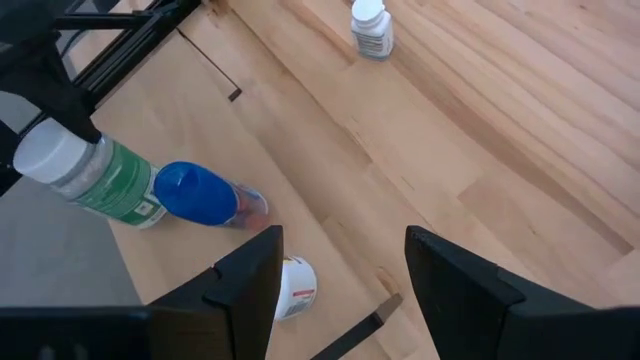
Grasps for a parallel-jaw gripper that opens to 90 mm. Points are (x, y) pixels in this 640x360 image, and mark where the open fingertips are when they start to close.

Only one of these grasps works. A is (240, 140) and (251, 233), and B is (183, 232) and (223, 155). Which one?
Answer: B

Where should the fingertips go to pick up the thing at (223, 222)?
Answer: [[190, 231], [227, 163]]

